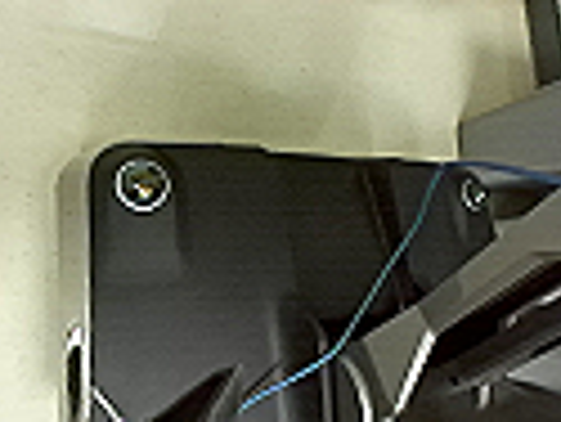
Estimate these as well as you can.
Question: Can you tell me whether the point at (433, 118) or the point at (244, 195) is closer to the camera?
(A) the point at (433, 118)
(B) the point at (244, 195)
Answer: B

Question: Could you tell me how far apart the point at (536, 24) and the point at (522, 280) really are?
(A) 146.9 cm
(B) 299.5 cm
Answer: A

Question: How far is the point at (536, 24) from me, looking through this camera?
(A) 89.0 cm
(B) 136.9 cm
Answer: B

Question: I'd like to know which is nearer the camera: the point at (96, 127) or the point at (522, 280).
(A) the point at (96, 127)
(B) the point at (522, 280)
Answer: B

